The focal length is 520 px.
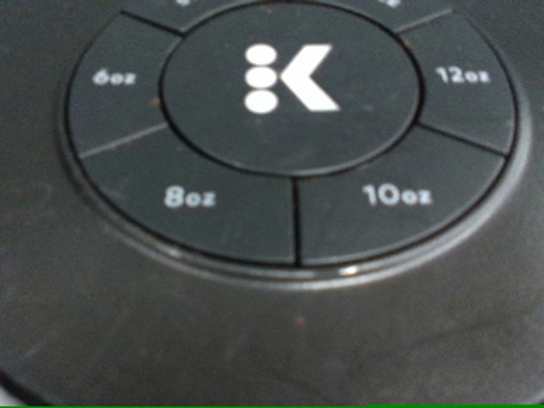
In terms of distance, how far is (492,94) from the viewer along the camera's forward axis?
7.8cm

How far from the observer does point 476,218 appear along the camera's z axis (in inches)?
2.56

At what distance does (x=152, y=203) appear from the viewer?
0.065 meters

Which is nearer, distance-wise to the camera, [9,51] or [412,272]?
[412,272]

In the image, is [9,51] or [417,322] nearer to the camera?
[417,322]

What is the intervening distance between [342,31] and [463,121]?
1.01 inches

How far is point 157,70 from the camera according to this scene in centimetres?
8.0

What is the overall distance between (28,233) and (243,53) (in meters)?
0.042

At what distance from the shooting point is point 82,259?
6.0cm

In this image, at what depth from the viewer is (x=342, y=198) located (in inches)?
2.61

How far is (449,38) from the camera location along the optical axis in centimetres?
8.5

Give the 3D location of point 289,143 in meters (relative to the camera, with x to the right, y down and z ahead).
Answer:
(0.001, -0.008, 0.071)

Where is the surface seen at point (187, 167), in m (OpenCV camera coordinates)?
(-0.012, -0.005, 0.069)

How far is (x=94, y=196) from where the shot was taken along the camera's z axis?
0.215 ft

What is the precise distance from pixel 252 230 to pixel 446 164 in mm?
28

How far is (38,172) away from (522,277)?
6.1cm

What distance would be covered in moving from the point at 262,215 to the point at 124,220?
1.7 centimetres

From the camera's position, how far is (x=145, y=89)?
0.077 metres

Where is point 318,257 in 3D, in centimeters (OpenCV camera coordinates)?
(0.4, 0.6, 6.1)
